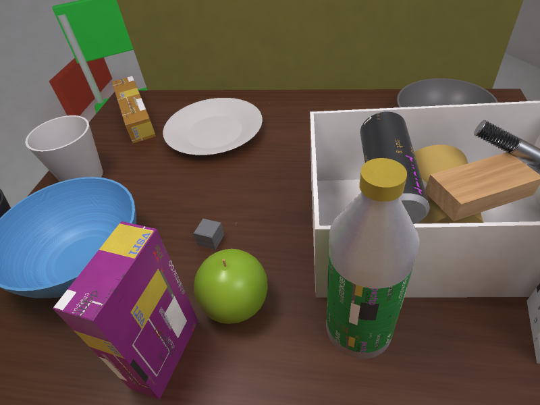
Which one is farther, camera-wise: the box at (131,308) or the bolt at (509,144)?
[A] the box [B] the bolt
B

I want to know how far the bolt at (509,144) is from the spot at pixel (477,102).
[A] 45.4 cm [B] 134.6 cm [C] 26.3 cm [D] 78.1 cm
C

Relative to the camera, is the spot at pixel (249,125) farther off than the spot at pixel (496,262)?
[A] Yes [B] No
A

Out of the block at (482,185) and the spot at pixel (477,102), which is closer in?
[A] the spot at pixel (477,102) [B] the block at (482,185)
B

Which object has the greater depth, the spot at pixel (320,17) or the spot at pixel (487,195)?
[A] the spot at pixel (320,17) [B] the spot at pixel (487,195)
A

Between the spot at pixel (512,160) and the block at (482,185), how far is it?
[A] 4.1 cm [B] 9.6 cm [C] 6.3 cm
C

